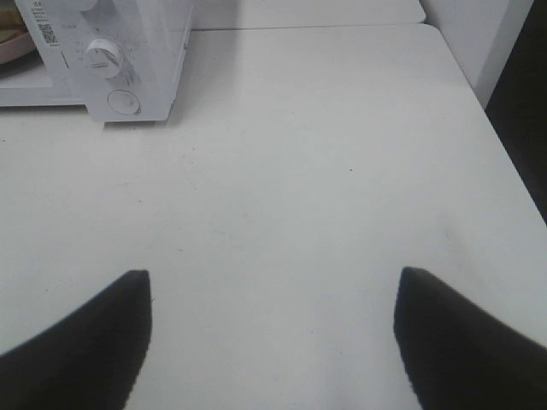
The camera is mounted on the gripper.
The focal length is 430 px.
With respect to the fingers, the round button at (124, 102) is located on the left.
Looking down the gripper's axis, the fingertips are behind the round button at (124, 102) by 41 centimeters.
